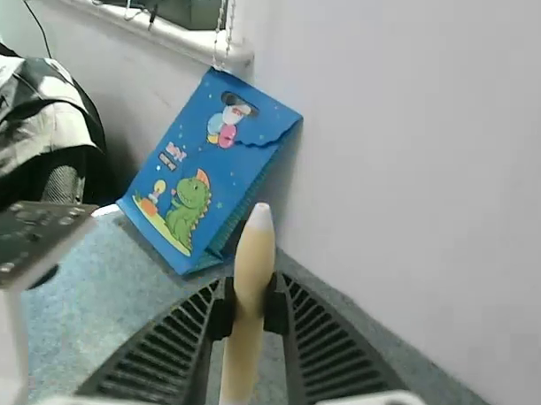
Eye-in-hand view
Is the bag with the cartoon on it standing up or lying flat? It is standing up at a tilt, leaning by the wall.
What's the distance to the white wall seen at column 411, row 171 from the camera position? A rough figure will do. around 17 in
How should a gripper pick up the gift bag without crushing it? Grip it gently near the handle hole at the top and lift it slowly.
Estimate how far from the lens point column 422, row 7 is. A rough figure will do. around 15 in
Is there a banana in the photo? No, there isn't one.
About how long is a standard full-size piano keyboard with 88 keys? It is roughly 1.2 metres, or about 4 feet, long.
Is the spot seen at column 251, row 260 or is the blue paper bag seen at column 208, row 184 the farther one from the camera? the blue paper bag
